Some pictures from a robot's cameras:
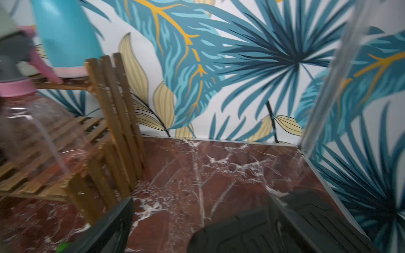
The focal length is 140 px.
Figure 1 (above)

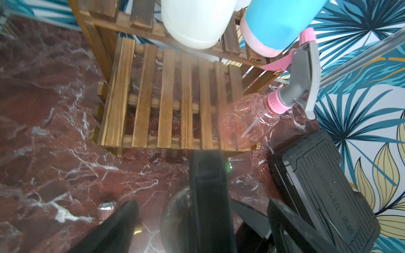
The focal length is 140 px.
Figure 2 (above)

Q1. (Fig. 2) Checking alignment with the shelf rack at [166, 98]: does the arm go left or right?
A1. Hmm, left.

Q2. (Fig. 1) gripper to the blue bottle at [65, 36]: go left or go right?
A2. Left, I think.

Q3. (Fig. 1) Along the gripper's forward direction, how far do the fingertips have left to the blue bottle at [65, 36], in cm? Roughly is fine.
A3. Estimated 19cm.

